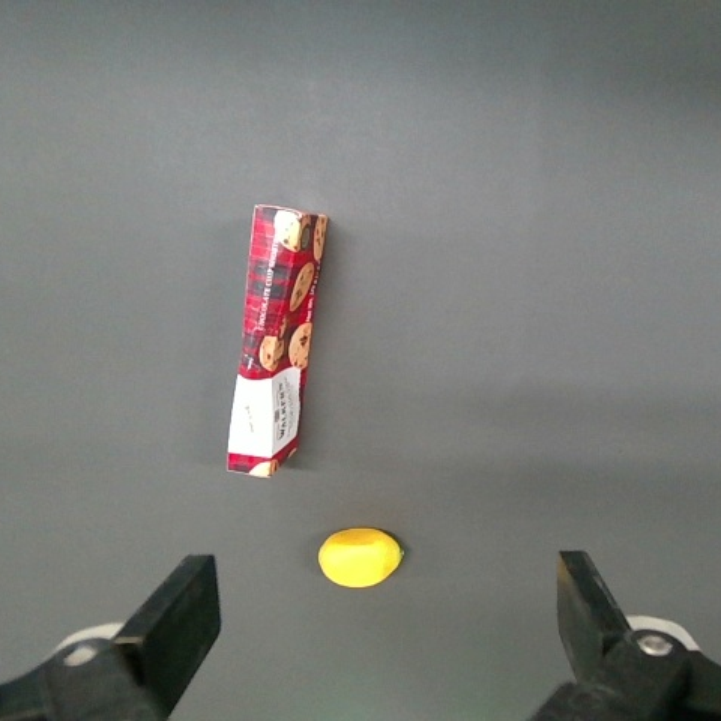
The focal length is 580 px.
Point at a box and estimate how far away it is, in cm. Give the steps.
Position in the image: (287, 247)
Edges: (257, 475), (291, 209)
Apparent size = √((291 − 257)² + (475 − 209)²) = 268 px
Physical size ≈ 22.8 cm
Distance from the camera = focal length × physical size ÷ apparent size = 580 × 22.8 ÷ 268 = 49.3 cm
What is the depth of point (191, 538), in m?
0.612
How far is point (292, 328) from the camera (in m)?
0.512
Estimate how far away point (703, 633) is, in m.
0.668
